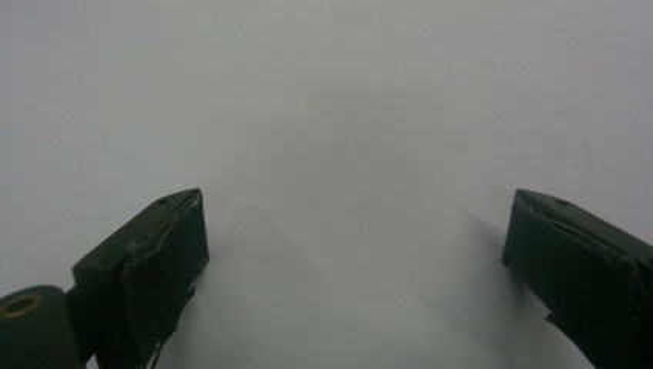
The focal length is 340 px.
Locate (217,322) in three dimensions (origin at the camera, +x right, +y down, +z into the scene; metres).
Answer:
(-0.033, 0.042, 0.101)

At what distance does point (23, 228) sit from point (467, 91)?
16.9 cm

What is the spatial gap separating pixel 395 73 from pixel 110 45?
0.421 feet

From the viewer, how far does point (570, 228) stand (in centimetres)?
6.8

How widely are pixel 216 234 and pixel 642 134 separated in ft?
0.532

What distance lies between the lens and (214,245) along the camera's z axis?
111 mm

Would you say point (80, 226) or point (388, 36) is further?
point (388, 36)

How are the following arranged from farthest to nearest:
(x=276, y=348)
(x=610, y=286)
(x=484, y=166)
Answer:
(x=484, y=166) > (x=276, y=348) > (x=610, y=286)

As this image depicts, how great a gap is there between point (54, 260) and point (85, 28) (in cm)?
11.0

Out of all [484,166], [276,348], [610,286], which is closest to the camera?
[610,286]

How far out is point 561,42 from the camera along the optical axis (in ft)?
0.476

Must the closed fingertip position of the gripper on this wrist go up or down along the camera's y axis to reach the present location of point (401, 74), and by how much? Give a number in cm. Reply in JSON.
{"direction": "up", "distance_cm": 5.2}

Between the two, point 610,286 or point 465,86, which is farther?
point 465,86

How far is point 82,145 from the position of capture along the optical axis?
129 mm

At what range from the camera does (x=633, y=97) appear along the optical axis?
0.444 ft

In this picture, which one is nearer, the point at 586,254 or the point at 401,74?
the point at 586,254

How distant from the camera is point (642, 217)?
113mm

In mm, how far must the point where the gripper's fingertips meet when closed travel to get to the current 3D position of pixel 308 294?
32

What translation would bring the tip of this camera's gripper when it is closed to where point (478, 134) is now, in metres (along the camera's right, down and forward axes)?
(0.049, -0.025, 0.014)

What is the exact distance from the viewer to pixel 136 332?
2.35 inches

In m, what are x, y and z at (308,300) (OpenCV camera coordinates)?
(-0.005, 0.037, 0.105)

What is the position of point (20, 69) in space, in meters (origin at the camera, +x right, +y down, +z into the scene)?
(-0.133, -0.050, 0.145)

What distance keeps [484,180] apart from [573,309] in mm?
59

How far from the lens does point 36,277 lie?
0.319 feet

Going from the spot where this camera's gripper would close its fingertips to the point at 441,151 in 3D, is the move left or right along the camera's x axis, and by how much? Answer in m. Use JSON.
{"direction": "right", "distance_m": 0.034}

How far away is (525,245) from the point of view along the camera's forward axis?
80 millimetres

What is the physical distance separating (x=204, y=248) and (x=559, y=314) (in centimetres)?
9.0
